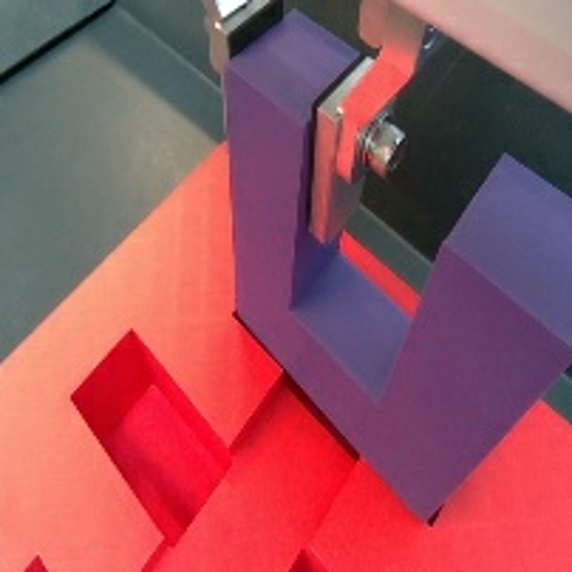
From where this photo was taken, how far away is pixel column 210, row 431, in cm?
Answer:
The camera sees pixel column 210, row 431 at a depth of 18.6 cm.
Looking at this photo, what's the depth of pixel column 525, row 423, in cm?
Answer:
Relative to the camera, pixel column 525, row 423 sits at a depth of 18.6 cm.
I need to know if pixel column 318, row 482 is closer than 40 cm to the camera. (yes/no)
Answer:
yes
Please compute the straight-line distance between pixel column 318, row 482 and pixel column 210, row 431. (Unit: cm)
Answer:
Straight-line distance, pixel column 318, row 482 to pixel column 210, row 431: 4.7 cm.
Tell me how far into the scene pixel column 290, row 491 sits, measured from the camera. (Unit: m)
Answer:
Pixel column 290, row 491 appears at a camera distance of 0.181 m.
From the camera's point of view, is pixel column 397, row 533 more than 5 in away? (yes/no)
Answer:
yes
